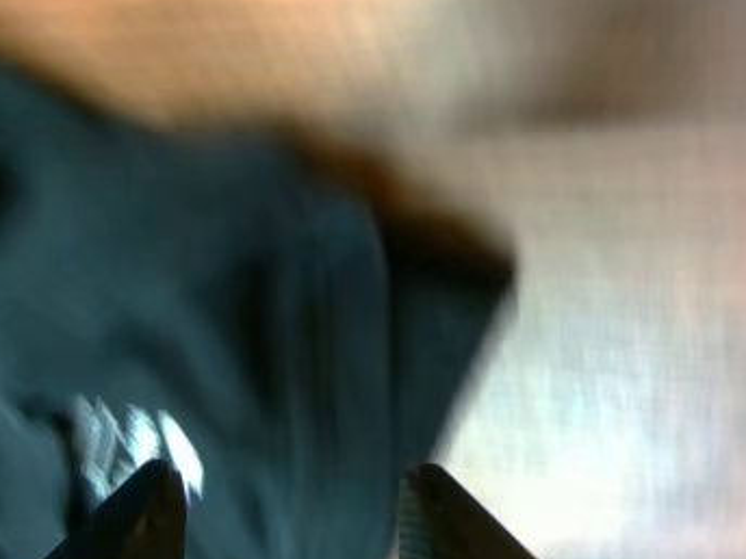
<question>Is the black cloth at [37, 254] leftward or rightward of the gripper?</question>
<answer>For the black cloth at [37, 254], it's left.</answer>
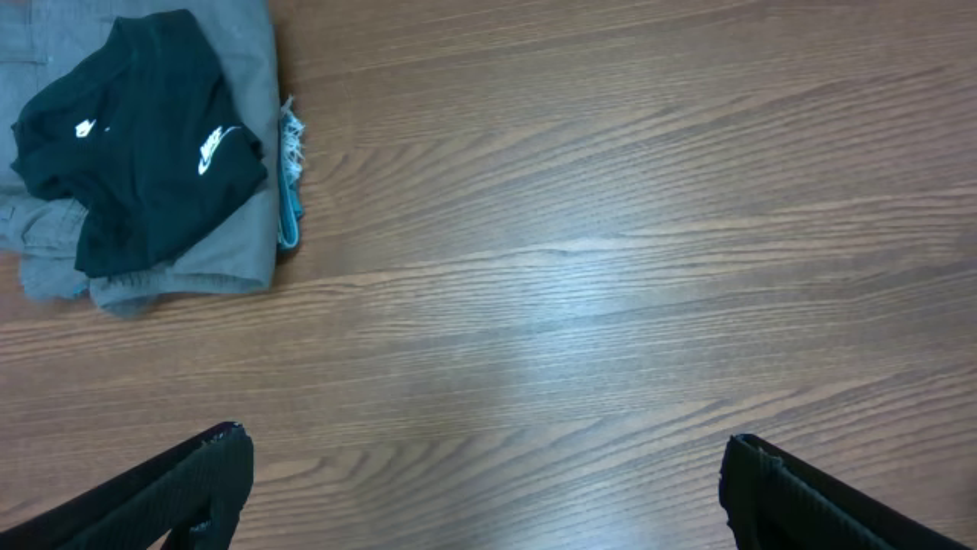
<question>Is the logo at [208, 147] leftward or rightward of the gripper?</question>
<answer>For the logo at [208, 147], it's left.</answer>
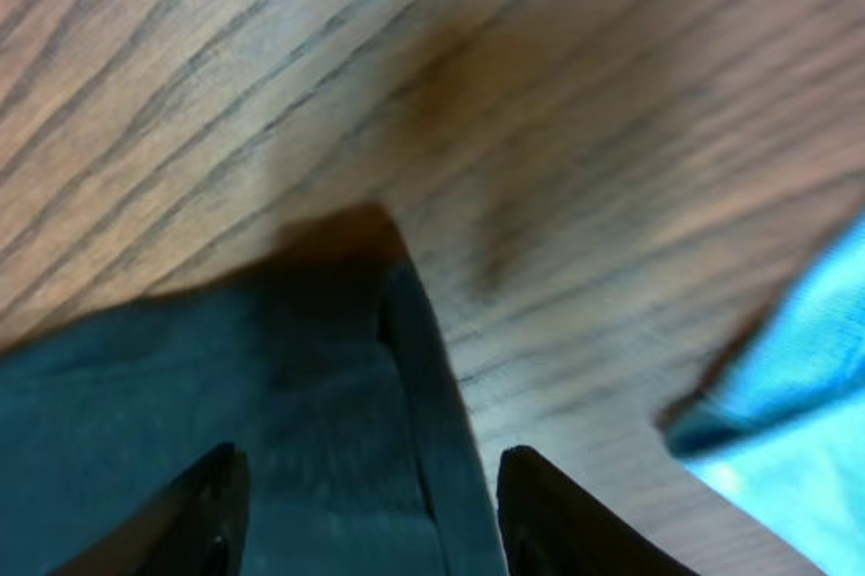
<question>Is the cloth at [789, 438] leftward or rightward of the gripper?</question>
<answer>For the cloth at [789, 438], it's right.</answer>
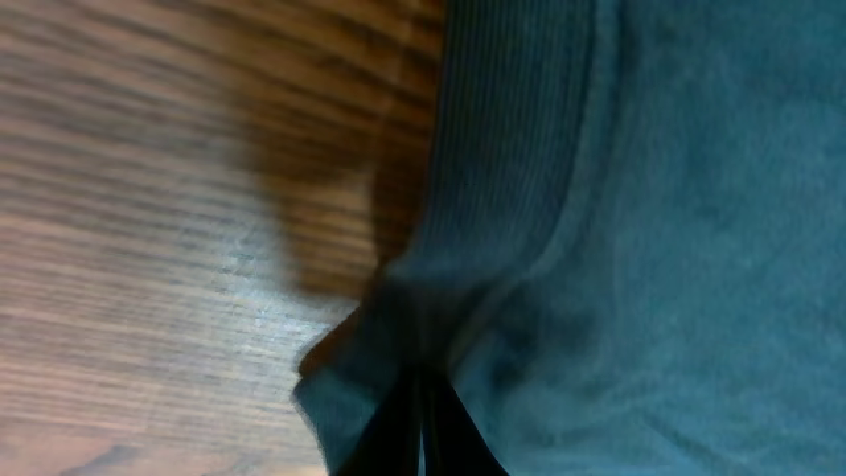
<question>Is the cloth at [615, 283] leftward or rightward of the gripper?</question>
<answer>For the cloth at [615, 283], it's right.</answer>
